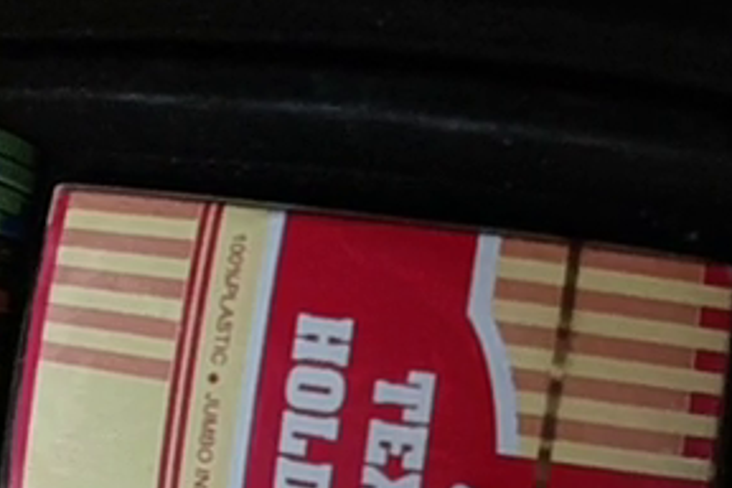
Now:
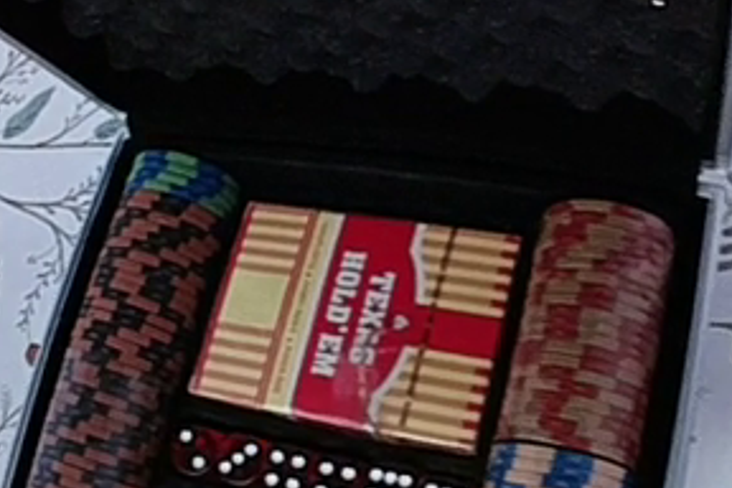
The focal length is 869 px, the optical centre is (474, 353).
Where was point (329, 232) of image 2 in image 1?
[251, 262]
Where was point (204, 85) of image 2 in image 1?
out of view
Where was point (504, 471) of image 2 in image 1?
out of view
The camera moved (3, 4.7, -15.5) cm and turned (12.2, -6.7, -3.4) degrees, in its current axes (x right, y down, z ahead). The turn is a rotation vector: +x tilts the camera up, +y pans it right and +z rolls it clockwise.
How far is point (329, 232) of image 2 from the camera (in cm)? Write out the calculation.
Same point in image 1: (251, 262)
Lens distortion: small
Corrected for the turn = (251, 262) rotated by (-12.2, 6.7, 3.4) degrees = (357, 438)
Shift in y = 438 - 232 = 206 px
Pixels from centre = 438 - 353 = 85 px
Depth = (focal length × move down - pixels from centre × move ahead) / shift = (869 × 4.7 - 85 × (-15.5)) / 206 = (4084.3 - (-1317.5)) / 206 = 5401.8 / 206 = 26.2 cm
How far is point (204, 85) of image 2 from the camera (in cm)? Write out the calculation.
Same point in image 1: out of view, so can't triangulate
Estimated depth ≈ 26.5 cm
